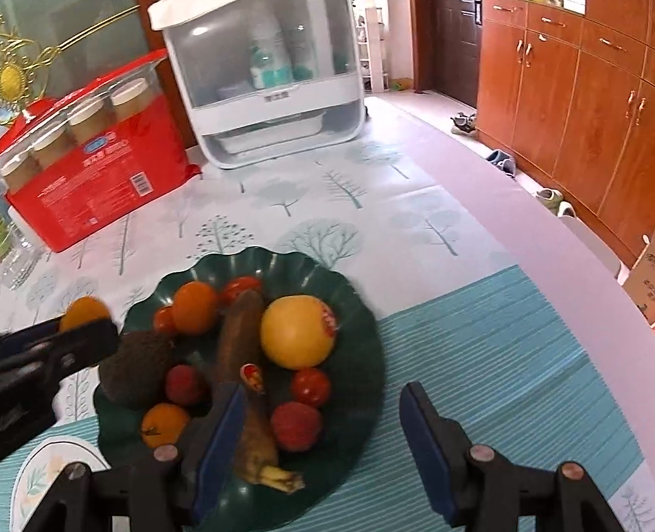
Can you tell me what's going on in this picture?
A robot's grippers are reaching toward a dark green dish of assorted fruit on a table covered with a tree-patterned cloth, with wooden cabinets in the background.
closest to cam between the grapefruit at pixel x=298, y=331 and pixel x=241, y=229? Answer in JSON.
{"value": "grapefruit at pixel x=298, y=331"}
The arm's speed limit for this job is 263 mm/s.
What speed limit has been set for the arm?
The arm's speed limit is 263 mm/s.
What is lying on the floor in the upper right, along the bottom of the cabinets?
Shoes
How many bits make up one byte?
Eight bits
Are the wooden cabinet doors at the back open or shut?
Shut
